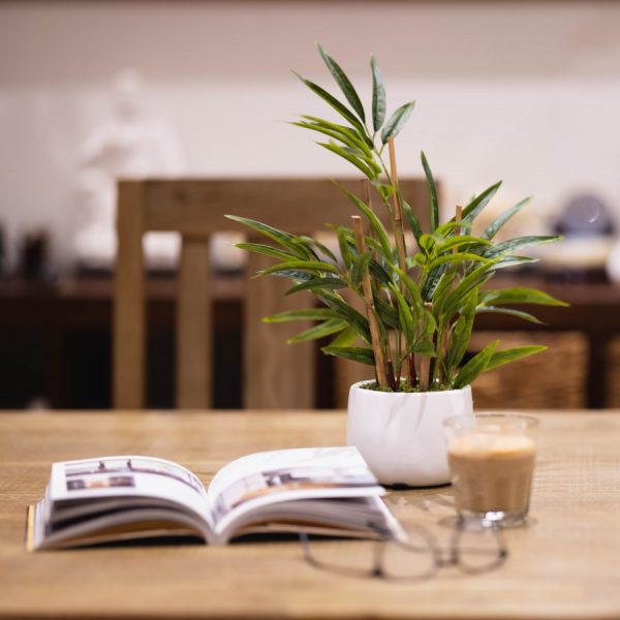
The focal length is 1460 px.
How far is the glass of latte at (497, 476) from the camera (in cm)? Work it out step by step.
Edges: (501, 412), (502, 527)
Actual size ≈ 9.9 cm
Size in the image = √((502 − 501)² + (527 − 412)²) = 115 px
Depth = focal length × actual size / size in the image = 1460 × 9.9 / 115 = 125.7 cm
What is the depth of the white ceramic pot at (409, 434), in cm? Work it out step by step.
Edges: (347, 410), (473, 410)
Actual size ≈ 11.8 cm
Size in the image = 473 − 347 = 126 px
Depth = focal length × actual size / size in the image = 1460 × 11.8 / 126 = 136.7 cm
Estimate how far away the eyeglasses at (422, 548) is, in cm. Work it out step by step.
Edges: (305, 562), (504, 544)
Actual size ≈ 16.1 cm
Size in the image = √((504 − 305)² + (562 − 544)²) = 200 px
Depth = focal length × actual size / size in the image = 1460 × 16.1 / 200 = 117.5 cm
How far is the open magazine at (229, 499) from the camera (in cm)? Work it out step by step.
Edges: (28, 508), (382, 497)
Actual size ≈ 29.7 cm
Size in the image = √((382 − 28)² + (508 − 497)²) = 354 px
Depth = focal length × actual size / size in the image = 1460 × 29.7 / 354 = 122.5 cm
